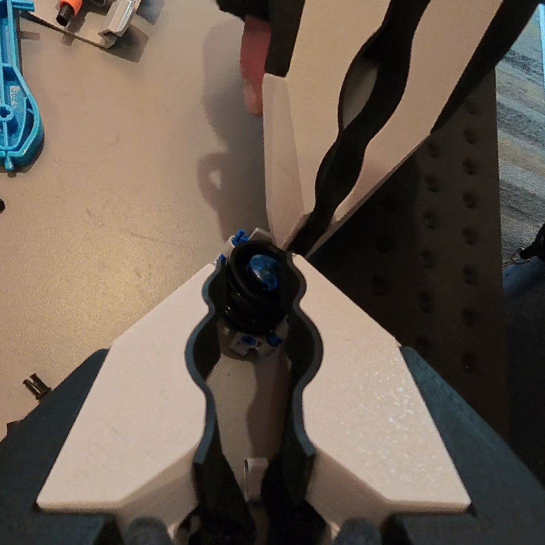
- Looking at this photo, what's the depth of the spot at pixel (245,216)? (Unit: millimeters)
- Looks like 193 mm.
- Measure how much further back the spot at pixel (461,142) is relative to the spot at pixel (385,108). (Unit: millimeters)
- The spot at pixel (461,142) is farther by 88 mm.
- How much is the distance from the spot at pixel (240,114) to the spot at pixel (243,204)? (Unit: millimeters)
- roughly 52 mm
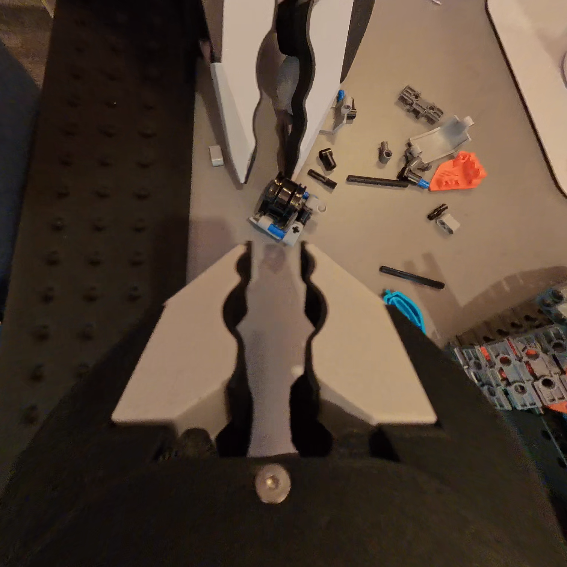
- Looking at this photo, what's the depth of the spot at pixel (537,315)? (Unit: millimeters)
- Looks like 221 mm.
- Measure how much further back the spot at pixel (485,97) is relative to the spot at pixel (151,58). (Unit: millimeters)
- The spot at pixel (485,97) is farther by 53 mm.
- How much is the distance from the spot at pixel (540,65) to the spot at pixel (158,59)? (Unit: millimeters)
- roughly 321 mm
